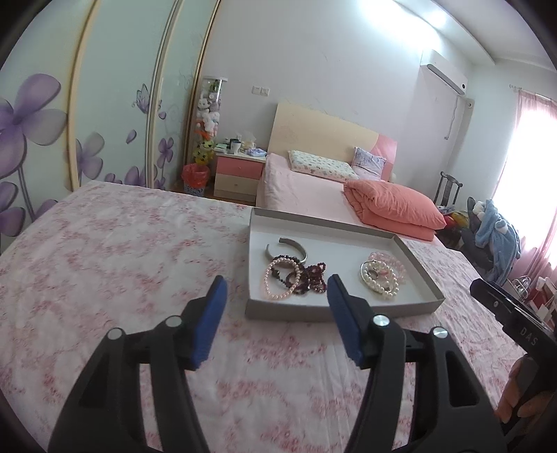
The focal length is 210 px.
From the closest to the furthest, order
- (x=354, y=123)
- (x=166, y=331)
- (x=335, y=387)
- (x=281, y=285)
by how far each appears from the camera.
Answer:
(x=166, y=331) < (x=335, y=387) < (x=281, y=285) < (x=354, y=123)

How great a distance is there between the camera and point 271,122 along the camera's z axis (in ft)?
6.70

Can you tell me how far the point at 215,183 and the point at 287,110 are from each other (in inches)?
40.42

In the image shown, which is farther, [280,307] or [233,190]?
[233,190]

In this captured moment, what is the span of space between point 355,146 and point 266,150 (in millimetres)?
978

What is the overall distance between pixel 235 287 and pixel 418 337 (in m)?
0.23

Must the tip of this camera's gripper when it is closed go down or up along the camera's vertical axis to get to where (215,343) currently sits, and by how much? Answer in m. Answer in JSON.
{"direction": "down", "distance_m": 0.081}

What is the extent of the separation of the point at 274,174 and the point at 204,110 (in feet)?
3.18

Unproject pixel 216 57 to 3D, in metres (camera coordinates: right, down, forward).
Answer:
(-0.623, -1.730, 1.607)

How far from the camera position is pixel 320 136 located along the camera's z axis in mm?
2075

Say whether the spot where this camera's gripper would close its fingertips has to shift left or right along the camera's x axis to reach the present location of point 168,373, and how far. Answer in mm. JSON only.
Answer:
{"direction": "left", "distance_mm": 33}

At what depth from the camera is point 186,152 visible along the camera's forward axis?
2.06 meters

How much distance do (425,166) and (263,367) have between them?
3.17 meters

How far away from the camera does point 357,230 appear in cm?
42.1

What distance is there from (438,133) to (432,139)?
15.8 cm

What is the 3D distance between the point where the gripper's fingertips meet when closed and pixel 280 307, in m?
0.09

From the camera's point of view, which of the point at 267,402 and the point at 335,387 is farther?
the point at 335,387

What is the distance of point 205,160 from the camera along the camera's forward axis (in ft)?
6.46

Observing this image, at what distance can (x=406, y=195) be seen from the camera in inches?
49.63

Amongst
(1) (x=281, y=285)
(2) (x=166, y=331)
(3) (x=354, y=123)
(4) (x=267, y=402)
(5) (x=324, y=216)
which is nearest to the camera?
(2) (x=166, y=331)

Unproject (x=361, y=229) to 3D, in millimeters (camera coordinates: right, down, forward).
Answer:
(174, 4, 422)

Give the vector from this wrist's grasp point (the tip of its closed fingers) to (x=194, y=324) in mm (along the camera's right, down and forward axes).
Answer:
(-31, 2, -60)

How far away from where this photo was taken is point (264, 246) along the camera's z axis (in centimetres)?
34.1

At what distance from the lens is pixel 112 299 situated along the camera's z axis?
181 millimetres

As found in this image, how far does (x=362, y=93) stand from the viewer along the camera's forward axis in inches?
74.33

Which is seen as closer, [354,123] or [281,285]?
[281,285]

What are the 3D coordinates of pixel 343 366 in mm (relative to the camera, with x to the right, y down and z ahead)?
(71, 151, 188)
